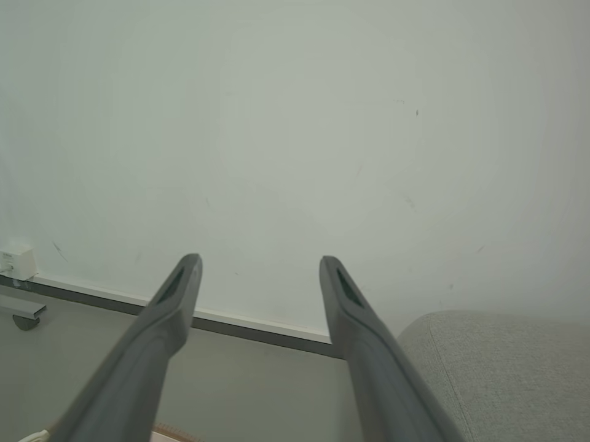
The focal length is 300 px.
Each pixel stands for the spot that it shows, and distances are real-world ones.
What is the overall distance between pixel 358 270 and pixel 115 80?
2.198ft

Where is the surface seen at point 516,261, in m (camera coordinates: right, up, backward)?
(0.442, -0.082, -0.630)

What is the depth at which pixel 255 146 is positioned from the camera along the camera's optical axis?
62.6cm

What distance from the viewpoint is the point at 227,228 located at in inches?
27.26

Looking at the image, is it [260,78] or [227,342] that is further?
[227,342]

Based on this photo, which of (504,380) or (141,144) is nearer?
(504,380)

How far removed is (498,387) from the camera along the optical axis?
30.3 cm

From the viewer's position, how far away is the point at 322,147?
0.609 meters

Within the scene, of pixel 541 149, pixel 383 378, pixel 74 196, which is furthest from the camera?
pixel 74 196

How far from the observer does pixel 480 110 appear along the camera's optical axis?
555 mm

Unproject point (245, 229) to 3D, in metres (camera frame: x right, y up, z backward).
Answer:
(-0.117, -0.021, -0.688)

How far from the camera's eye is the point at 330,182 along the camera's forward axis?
2.065ft

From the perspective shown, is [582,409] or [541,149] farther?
[541,149]

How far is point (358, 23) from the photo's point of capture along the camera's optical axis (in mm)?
536

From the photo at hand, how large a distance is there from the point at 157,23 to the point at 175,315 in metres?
0.684

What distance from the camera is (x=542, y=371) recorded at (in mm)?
314

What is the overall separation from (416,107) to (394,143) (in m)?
0.069

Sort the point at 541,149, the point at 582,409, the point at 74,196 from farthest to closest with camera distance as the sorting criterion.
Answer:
the point at 74,196, the point at 541,149, the point at 582,409

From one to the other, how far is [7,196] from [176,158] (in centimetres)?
55.4

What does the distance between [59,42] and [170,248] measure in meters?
0.510

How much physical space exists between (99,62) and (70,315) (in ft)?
2.229

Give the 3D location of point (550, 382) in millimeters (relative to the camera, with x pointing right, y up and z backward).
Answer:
(255, -161, -300)

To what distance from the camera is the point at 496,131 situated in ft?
1.842
